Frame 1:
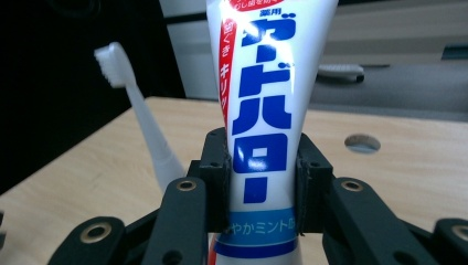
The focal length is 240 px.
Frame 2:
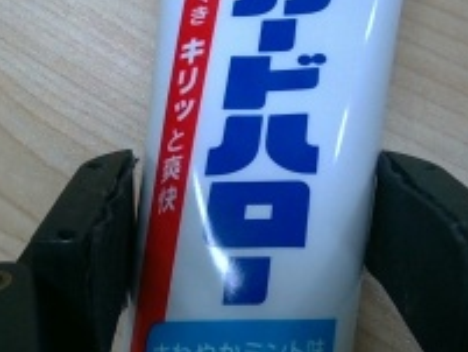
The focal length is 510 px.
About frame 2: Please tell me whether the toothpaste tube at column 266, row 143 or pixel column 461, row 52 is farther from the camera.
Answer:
pixel column 461, row 52
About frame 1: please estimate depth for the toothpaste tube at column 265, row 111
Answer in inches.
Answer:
3.3
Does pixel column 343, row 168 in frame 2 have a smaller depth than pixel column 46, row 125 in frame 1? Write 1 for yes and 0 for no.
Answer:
1
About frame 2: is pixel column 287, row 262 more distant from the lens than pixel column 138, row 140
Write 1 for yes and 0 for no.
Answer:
0
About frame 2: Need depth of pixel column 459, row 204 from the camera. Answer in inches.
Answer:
3.0
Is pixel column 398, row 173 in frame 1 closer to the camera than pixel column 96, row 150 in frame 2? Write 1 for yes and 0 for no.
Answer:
0
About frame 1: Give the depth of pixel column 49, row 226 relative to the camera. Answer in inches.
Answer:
13.5
